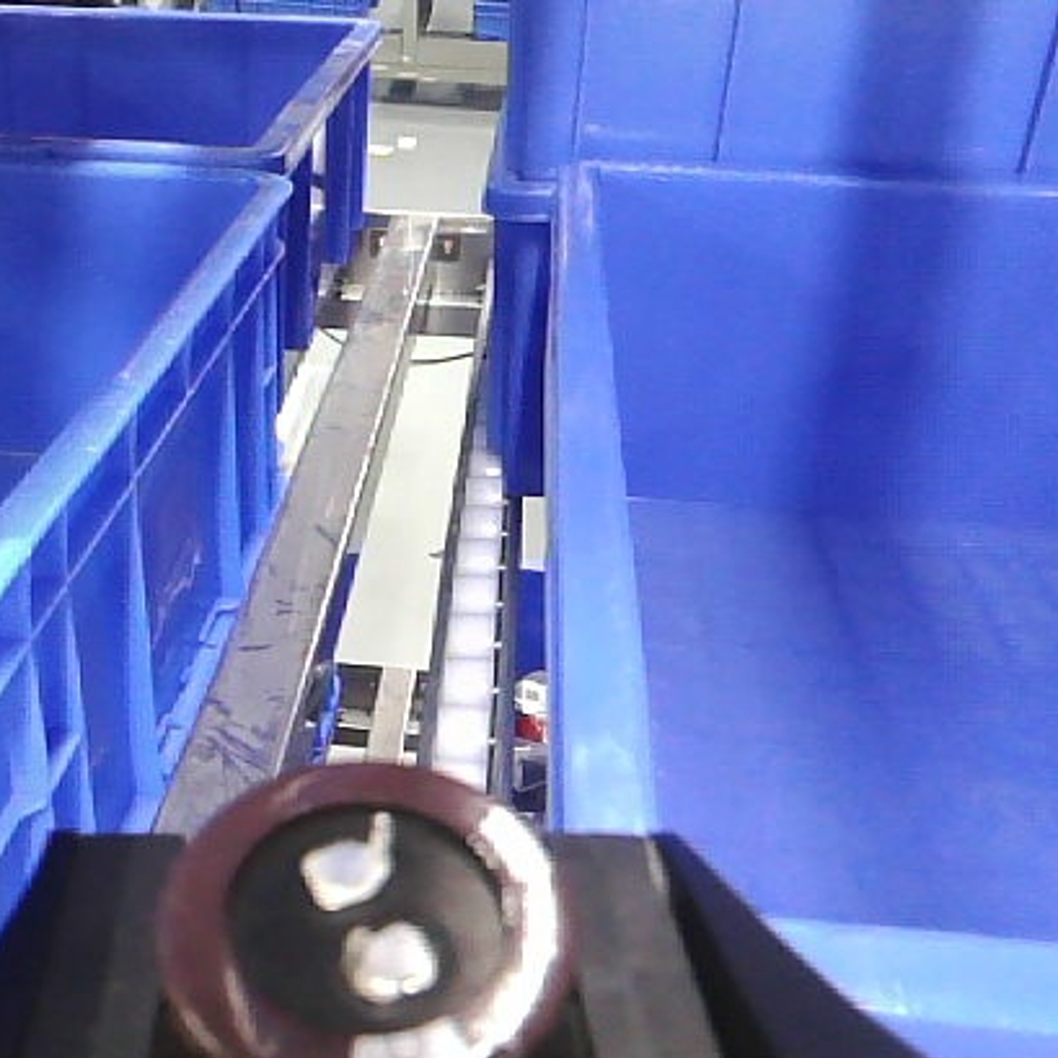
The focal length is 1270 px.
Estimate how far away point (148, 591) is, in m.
0.410
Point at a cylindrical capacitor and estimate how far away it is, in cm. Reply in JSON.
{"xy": [366, 937], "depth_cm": 8.8}
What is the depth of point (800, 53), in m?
0.545
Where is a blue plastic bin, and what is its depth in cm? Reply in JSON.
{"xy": [107, 84], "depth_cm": 96.1}
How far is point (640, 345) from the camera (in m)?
0.600
